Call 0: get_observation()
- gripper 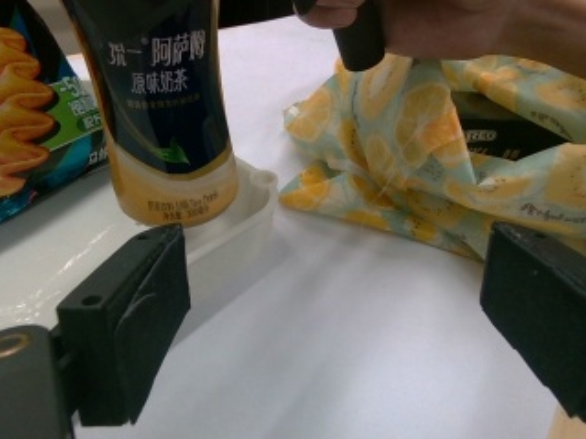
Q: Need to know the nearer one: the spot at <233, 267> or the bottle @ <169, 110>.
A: bottle @ <169, 110>
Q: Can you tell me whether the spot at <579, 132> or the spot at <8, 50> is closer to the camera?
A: spot at <8, 50>
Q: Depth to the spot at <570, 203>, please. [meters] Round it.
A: 0.20
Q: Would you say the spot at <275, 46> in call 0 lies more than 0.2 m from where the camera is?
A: yes
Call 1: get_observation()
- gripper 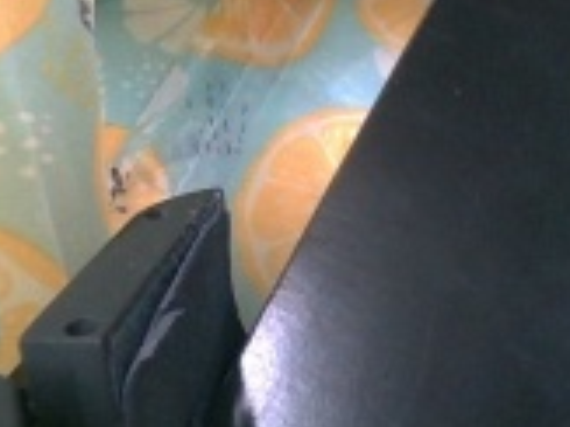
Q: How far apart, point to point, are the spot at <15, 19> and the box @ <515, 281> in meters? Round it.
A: 0.08
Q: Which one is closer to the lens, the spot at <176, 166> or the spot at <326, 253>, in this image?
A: spot at <326, 253>
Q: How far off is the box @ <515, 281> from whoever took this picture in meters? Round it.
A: 0.08
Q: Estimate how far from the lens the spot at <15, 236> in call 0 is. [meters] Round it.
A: 0.22
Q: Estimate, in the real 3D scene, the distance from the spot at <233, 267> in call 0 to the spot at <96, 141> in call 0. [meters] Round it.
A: 0.12
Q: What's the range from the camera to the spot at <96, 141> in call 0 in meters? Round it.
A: 0.25
